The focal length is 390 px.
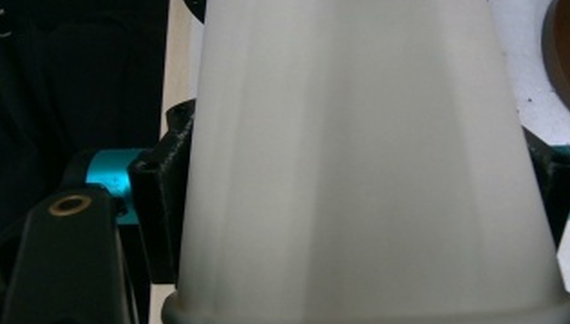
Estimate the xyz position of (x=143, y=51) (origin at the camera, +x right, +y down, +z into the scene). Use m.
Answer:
(-0.122, -0.096, 0.344)

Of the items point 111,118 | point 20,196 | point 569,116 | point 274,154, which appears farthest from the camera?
point 111,118

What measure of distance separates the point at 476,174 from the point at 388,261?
0.02 meters

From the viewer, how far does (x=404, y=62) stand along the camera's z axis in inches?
2.67

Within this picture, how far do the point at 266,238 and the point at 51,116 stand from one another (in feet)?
1.08

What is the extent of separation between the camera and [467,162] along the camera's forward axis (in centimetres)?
6.4

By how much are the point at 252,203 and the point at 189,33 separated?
175mm

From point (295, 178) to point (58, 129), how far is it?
323mm

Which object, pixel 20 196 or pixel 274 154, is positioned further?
pixel 20 196

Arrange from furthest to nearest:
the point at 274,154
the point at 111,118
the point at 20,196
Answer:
the point at 111,118, the point at 20,196, the point at 274,154

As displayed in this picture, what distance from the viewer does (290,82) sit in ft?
0.22

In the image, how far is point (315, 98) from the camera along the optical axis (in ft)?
0.21

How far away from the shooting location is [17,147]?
310mm

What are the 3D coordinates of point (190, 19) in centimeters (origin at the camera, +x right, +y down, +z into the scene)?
(-5.1, -7.9, 21.6)

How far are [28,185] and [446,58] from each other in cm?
32.1

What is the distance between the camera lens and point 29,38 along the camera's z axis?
1.130ft

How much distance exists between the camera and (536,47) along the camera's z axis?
19.9cm

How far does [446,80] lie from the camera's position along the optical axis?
6.9 centimetres

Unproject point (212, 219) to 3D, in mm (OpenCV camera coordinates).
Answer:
(-12, 10, 67)

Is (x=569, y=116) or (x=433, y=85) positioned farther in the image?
(x=569, y=116)

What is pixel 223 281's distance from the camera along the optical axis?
0.06 m

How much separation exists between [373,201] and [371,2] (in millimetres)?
38
